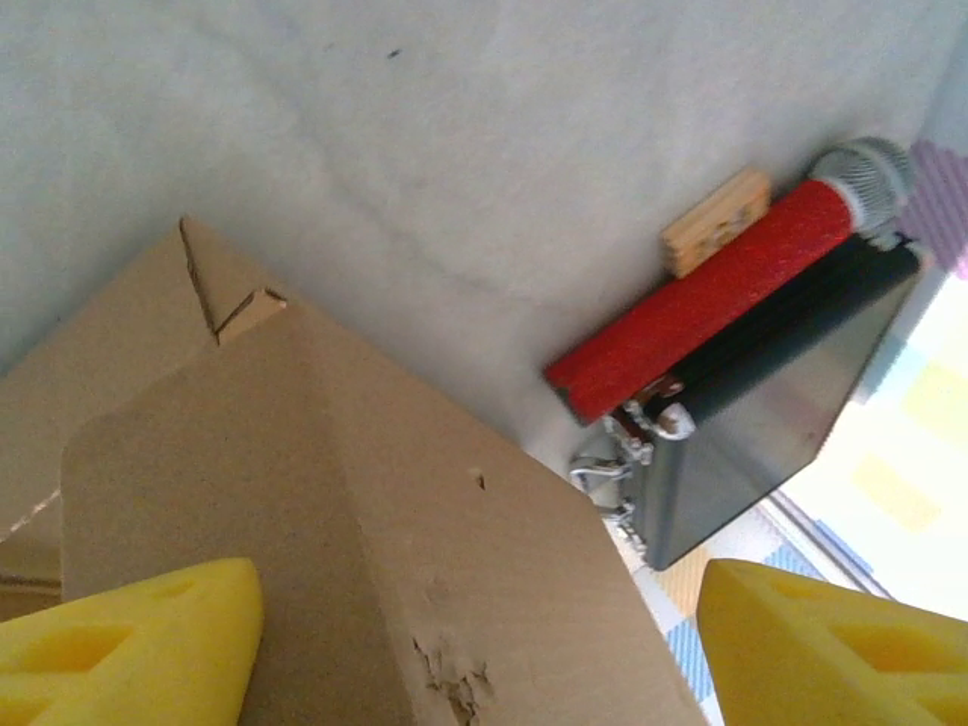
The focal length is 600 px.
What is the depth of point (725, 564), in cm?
8.5
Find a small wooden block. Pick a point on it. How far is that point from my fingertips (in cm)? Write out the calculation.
Where the fingertips would meet: pixel (480, 589), depth ≈ 9.3 cm
Small wooden block: pixel (714, 223), depth ≈ 30.3 cm
Ahead = object depth − fingertip depth = 30.3 − 9.3 = 21.0 cm
Right of the fingertips ≈ 12.2 cm
Down from the fingertips ≈ -10.8 cm
Total distance = √(ahead² + right² + down²) = √(21.0² + 12.2² + (-10.8)²) = 26.6 cm
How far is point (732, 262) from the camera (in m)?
0.318
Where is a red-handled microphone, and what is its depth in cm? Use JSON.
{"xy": [713, 295], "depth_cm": 31.8}
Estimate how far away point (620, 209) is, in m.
0.281
